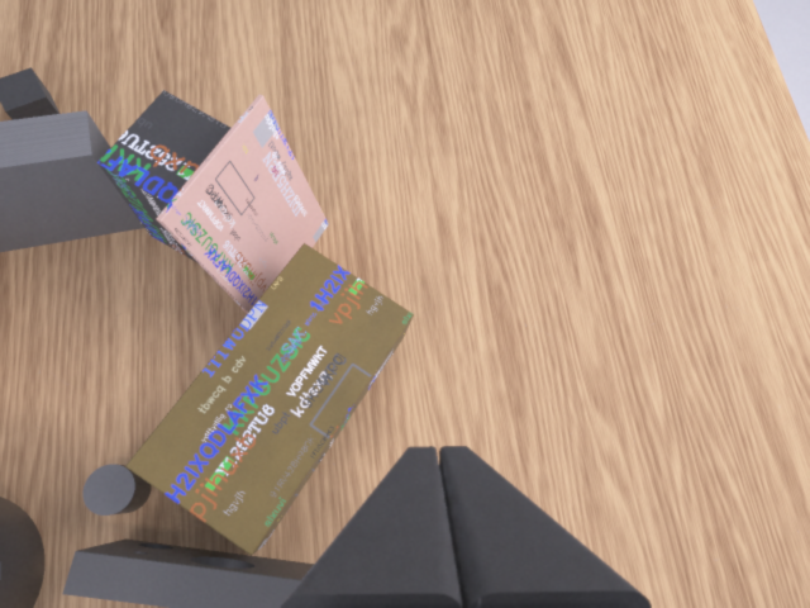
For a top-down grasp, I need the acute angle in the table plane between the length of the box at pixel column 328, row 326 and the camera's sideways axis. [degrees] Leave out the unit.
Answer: 57
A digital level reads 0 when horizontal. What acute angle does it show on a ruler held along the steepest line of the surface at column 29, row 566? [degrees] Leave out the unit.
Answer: 84
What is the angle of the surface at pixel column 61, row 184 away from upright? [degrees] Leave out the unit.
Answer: 0
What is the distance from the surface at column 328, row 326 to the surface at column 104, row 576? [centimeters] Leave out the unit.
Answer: 18.6
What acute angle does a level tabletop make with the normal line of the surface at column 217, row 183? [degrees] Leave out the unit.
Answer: 20
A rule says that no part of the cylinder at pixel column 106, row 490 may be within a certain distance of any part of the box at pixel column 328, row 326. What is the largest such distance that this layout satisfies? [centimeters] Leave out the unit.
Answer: 0.7
